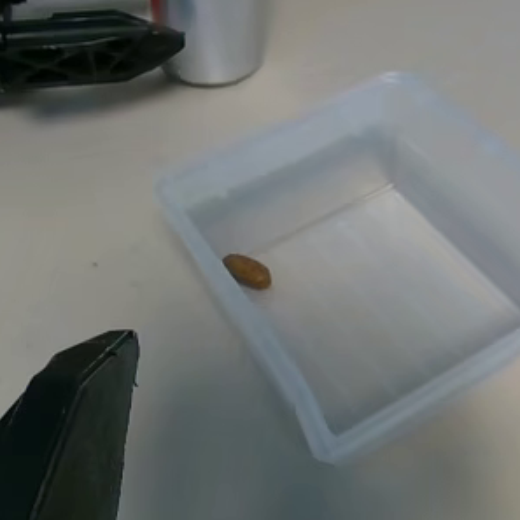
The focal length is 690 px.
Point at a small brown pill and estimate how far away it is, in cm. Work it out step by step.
Location: (247, 272)
Edges: (222, 259), (271, 283)
Apparent span = sqrt((271 - 222)^2 + (283 - 259)^2) = 55 px
Real span ≈ 2.0 cm
Depth = focal length * real span / apparent span = 690 * 2.0 / 55 = 25.1 cm
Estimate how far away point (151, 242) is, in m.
0.27
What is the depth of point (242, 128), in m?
0.31
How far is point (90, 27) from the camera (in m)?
0.29
